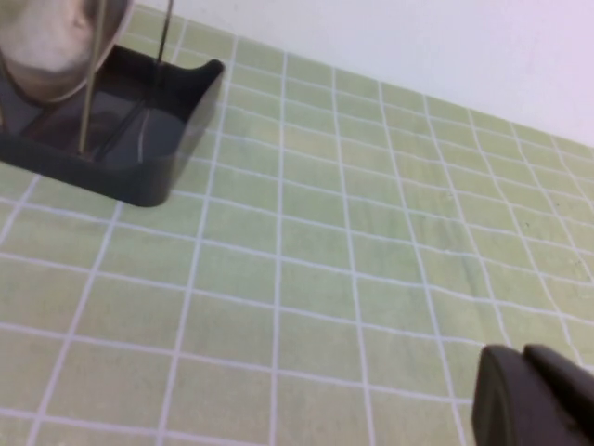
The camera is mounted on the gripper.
<question>What's the distance from my viewpoint to the point at column 558, row 249? Report lengths in centimetres.</question>
<answer>45.1 cm</answer>
<question>Tell me if the dark grey rack tray seen at column 140, row 138 is beyond 90 cm from the camera.</question>
<answer>nope</answer>
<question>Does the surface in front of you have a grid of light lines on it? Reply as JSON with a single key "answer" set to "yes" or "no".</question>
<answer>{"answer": "yes"}</answer>
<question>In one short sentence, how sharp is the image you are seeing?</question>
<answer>The image is somewhat soft and slightly blurry.</answer>
<question>what is distance of the spot seen at column 57, row 38 to the camera
Report lengths in centimetres.</question>
<answer>35.5 cm</answer>
<question>Does the point at column 258, row 183 appear closer to the camera than the point at column 329, row 30 in this picture?</question>
<answer>yep</answer>
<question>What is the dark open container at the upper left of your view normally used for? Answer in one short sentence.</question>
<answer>A container like that is normally used to hold or organise items.</answer>
